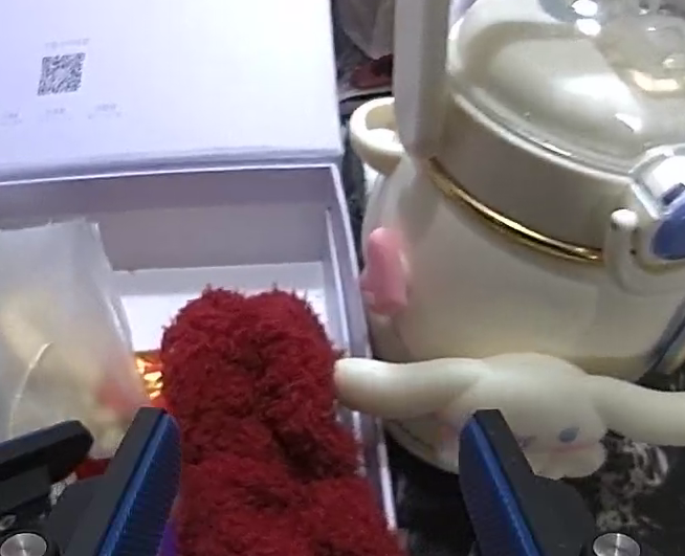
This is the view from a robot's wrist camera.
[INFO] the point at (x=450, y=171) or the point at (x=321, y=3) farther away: the point at (x=321, y=3)
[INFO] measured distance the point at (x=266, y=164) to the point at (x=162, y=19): 0.081 m
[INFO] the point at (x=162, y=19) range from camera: 0.245 m
